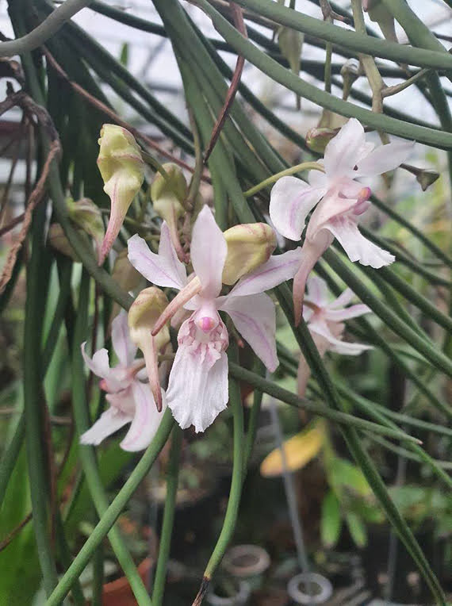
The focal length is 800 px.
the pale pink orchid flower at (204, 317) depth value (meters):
0.165
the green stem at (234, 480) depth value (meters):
0.176
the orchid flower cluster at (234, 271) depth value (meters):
0.166
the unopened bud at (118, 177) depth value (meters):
0.180
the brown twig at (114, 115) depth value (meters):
0.220
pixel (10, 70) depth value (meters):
0.227
